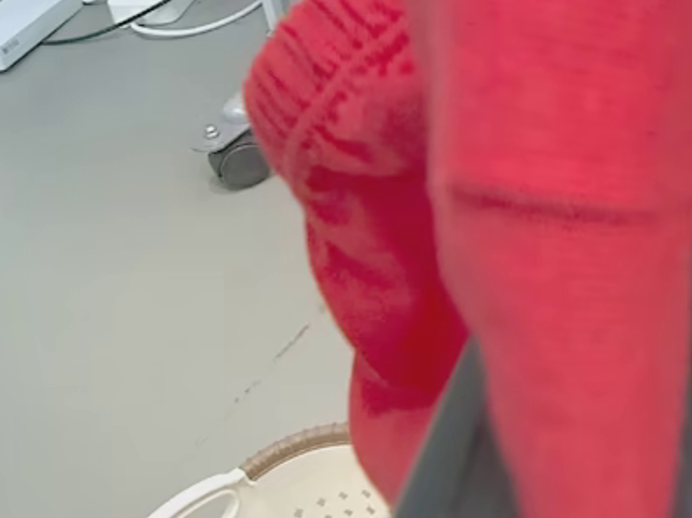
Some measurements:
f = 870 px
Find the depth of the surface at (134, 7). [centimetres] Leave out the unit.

132.3

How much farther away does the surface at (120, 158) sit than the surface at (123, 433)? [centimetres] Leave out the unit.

29.3

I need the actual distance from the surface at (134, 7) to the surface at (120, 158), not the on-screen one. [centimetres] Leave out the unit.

36.5

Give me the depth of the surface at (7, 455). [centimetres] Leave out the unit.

78.2

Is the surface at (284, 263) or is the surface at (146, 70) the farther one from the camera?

surface at (146, 70)

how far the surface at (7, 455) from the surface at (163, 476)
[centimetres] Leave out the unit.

13.5

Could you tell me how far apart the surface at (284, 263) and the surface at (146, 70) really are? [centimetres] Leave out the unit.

46.1

